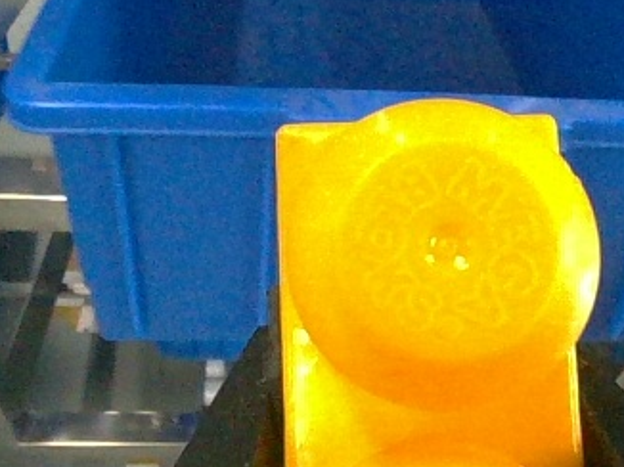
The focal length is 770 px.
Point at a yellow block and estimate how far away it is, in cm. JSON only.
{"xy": [445, 284], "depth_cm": 6.6}
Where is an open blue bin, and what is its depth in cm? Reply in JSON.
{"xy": [379, 16], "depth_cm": 77.6}
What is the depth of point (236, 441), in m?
0.069
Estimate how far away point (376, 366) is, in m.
0.069
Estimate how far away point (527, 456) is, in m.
0.074
